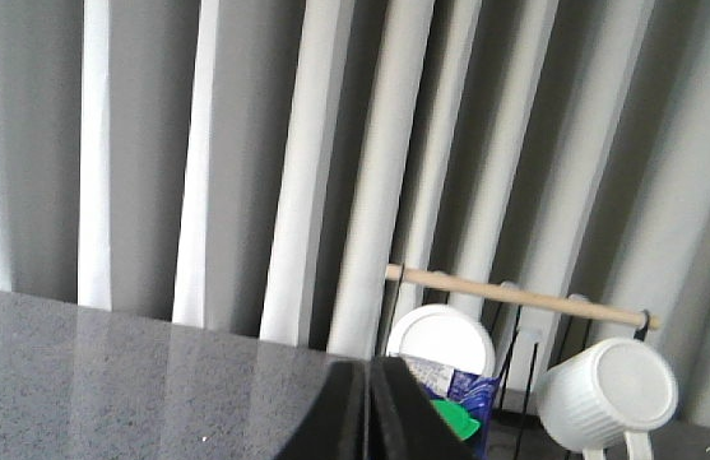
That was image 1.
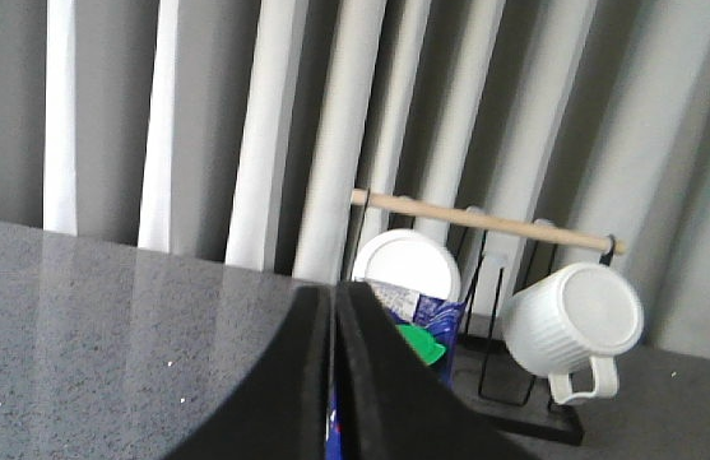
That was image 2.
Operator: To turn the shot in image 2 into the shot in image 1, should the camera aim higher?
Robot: yes
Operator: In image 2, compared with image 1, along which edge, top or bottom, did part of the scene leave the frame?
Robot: top
